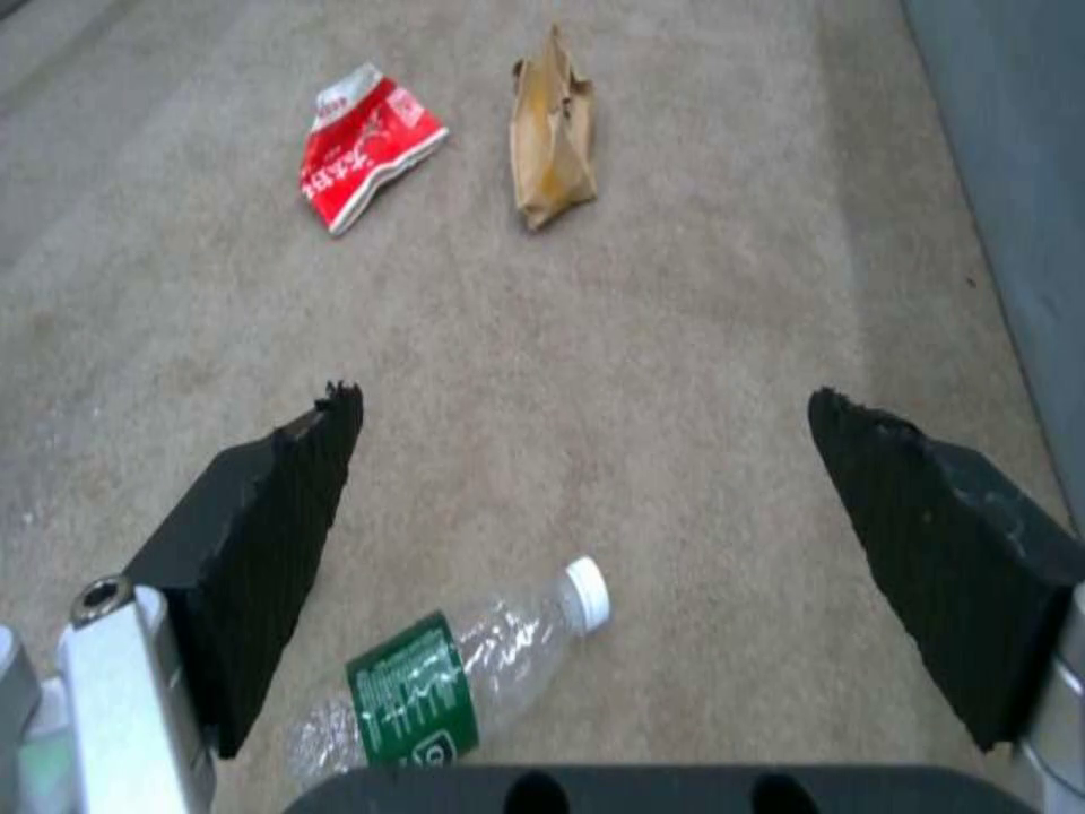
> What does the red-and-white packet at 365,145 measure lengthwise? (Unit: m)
Roughly 0.150 meters.
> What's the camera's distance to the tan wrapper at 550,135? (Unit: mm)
Roughly 514 millimeters.
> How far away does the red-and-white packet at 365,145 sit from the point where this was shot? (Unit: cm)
Roughly 57.7 centimeters.
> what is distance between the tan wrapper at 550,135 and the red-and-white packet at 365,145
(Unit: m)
Roughly 0.204 meters.
